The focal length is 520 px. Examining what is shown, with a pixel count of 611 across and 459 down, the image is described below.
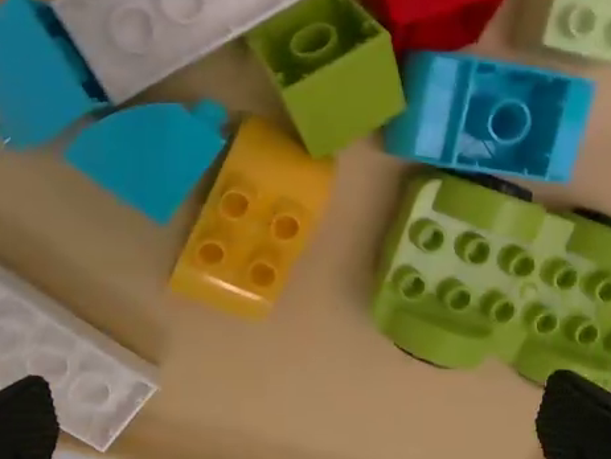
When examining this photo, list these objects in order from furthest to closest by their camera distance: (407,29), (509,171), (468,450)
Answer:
(468,450), (509,171), (407,29)

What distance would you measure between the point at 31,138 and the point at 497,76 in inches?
5.33

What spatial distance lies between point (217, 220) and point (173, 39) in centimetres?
5.3

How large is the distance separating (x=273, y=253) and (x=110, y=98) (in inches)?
2.55

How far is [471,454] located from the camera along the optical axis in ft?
0.696

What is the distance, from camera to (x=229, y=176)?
0.149m

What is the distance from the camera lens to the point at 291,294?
184 mm

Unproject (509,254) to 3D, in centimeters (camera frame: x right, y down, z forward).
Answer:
(6.5, 0.8, 16.6)

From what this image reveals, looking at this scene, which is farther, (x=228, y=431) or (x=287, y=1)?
(x=228, y=431)

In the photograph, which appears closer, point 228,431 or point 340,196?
point 340,196

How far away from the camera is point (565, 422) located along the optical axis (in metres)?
0.088

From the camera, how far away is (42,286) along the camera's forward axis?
0.172 m

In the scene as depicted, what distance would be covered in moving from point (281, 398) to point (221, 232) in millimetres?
77

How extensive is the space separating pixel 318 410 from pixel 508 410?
0.253 ft

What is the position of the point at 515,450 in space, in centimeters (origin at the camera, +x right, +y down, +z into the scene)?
(8.6, 9.1, 21.4)

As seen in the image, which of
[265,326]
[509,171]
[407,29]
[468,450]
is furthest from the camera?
[468,450]

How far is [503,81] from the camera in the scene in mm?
158

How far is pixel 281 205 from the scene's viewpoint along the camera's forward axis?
0.153 m

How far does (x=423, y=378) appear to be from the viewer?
0.200 m

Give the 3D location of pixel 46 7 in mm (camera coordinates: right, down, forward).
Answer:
(-69, -59, 134)

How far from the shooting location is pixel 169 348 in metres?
0.184

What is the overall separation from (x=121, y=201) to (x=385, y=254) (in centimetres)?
8.8

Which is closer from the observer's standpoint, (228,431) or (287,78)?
(287,78)
